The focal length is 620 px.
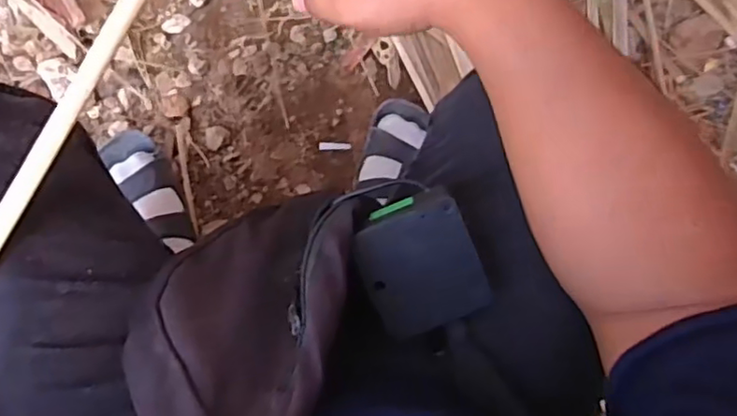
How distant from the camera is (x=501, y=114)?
1.158ft

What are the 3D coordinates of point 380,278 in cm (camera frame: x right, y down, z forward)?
(0.7, 4.4, 38.3)

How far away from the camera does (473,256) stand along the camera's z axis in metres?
0.38

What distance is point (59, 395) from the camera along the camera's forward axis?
0.38 m

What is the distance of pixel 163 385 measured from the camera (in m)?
0.34

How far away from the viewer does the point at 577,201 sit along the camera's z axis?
0.34 m

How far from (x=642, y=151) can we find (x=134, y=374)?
1.028 ft

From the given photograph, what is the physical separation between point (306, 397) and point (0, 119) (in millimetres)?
262

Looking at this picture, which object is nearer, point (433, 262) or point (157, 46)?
point (433, 262)

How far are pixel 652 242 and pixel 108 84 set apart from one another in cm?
67.1

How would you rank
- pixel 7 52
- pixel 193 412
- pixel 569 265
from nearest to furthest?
pixel 193 412
pixel 569 265
pixel 7 52

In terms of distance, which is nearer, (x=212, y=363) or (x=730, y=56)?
(x=212, y=363)

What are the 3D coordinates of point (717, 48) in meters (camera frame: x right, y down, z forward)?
(0.457, -0.208, 0.805)

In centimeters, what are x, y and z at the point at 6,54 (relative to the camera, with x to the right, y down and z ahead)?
(-43.4, -18.3, 73.9)

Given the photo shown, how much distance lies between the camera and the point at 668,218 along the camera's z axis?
1.048 ft

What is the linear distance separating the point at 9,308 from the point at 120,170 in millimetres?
388

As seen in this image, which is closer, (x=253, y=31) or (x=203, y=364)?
(x=203, y=364)

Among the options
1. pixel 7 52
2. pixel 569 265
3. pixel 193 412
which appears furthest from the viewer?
pixel 7 52

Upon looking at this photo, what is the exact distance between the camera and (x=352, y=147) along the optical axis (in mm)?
813

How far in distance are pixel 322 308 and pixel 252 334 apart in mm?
52

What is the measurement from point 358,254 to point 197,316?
0.330ft

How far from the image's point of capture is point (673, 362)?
0.30 meters

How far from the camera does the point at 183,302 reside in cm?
36.0
